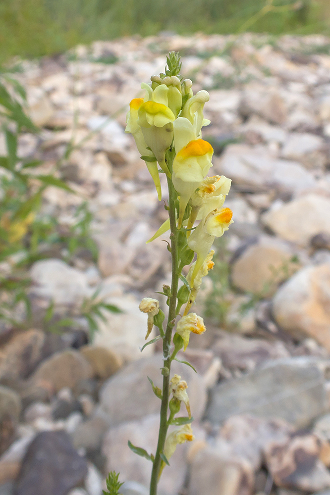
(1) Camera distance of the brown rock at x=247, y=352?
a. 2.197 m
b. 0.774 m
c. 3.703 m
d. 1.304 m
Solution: b
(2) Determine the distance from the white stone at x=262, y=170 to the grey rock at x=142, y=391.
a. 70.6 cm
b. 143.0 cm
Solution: a
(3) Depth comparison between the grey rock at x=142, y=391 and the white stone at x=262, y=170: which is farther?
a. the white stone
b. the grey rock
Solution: a
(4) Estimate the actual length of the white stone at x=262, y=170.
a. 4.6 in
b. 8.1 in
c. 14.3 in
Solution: b
